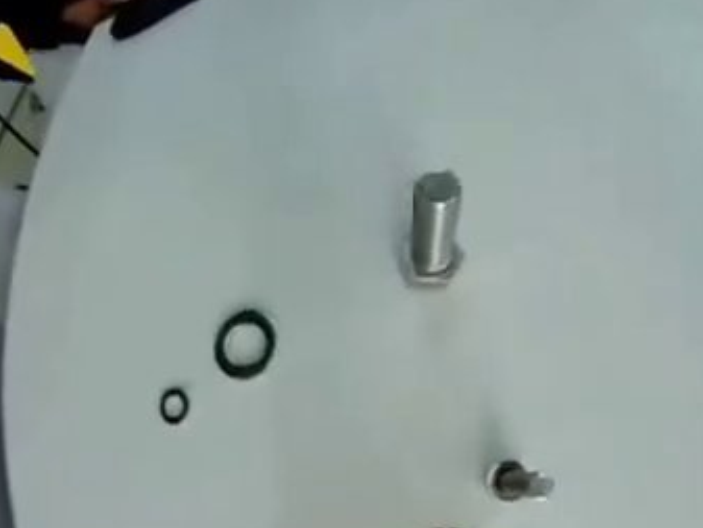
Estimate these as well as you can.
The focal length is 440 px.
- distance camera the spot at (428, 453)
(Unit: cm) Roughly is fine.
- 19cm
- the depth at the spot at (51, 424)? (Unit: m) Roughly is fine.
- 0.22m
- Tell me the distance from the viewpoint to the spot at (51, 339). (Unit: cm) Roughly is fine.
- 24cm
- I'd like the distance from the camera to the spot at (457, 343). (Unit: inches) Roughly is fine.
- 8in
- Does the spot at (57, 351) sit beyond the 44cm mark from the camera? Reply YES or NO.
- NO
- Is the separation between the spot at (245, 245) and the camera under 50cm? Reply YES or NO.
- YES
